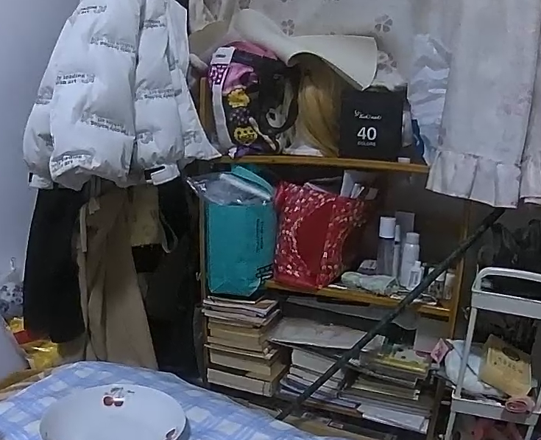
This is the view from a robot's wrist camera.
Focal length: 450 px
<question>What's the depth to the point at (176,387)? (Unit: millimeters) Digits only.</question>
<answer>644</answer>
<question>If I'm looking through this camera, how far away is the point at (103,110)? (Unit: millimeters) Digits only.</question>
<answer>949</answer>
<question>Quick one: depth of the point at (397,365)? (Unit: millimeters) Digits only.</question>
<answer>1056</answer>
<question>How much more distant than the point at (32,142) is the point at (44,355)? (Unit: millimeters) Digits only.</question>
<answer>206</answer>
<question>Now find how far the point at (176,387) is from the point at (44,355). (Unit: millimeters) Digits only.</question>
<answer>783</answer>
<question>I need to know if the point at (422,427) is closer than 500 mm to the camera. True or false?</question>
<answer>false</answer>
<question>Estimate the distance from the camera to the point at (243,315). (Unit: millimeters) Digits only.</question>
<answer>1182</answer>
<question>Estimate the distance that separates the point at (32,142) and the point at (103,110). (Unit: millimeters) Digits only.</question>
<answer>213</answer>
